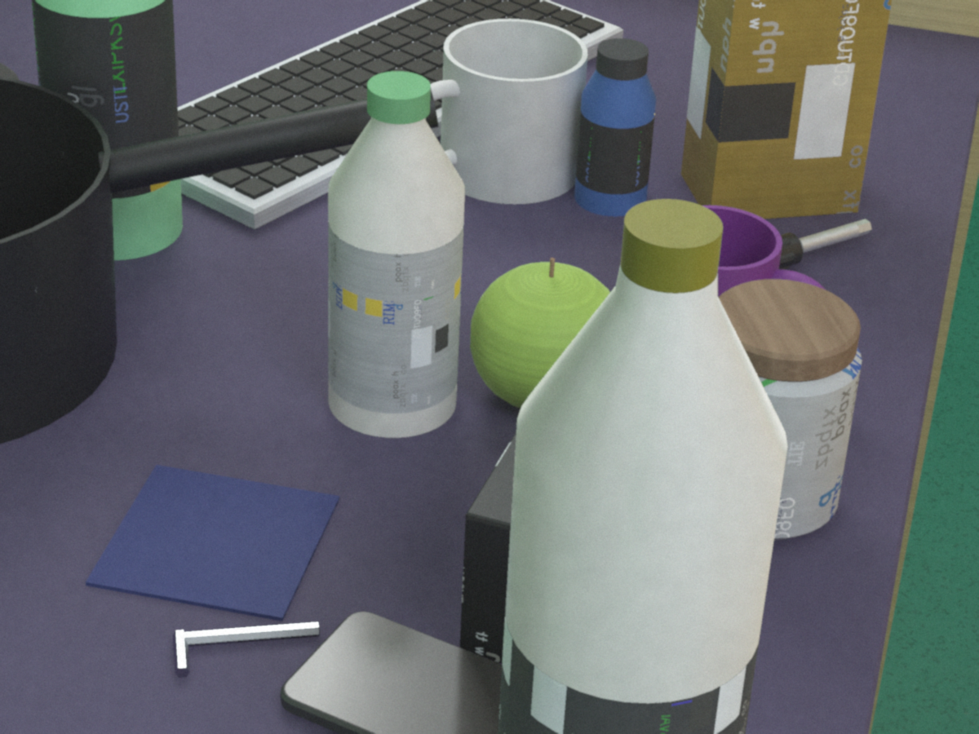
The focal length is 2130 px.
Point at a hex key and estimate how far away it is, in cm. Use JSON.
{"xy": [234, 637], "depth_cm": 94.3}
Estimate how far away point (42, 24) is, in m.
1.15
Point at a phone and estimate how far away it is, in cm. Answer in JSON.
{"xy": [393, 683], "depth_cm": 91.7}
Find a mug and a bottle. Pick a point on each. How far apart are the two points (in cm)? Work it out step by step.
Mug: pixel (511, 117), depth ≈ 125.5 cm
Bottle: pixel (616, 130), depth ≈ 124.8 cm
Offset in the image plane ≈ 6.2 cm
Depth offset = 125.5 - 124.8 = 0.7 cm
Total distance = √(offset in the image plane² + depth offset²) = √(6.2² + 0.7²) = 6.2 cm
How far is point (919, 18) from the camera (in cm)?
152.1
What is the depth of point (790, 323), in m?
0.99
